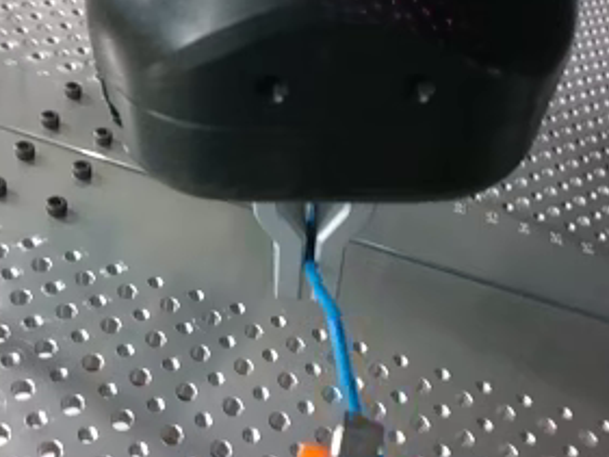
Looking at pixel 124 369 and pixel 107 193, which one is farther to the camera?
pixel 107 193

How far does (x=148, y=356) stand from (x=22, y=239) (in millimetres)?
84

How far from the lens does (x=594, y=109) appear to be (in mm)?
540

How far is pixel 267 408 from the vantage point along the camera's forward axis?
27.2 centimetres

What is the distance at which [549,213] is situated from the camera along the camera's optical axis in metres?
0.42

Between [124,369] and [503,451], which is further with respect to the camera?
[503,451]

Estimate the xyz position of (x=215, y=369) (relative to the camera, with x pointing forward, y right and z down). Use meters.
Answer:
(0.278, -0.038, 0.060)

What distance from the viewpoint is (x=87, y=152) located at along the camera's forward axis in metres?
0.35

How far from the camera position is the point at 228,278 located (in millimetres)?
315

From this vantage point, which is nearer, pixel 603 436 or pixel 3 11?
pixel 603 436

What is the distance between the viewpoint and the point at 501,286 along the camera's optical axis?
365mm

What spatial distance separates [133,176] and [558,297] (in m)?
0.24

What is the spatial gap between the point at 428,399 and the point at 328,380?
0.05 metres

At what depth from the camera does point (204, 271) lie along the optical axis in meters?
0.31

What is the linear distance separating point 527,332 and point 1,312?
25.4 cm

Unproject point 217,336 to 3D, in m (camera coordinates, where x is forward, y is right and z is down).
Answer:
(0.290, -0.039, 0.048)

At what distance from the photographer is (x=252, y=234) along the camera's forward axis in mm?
340
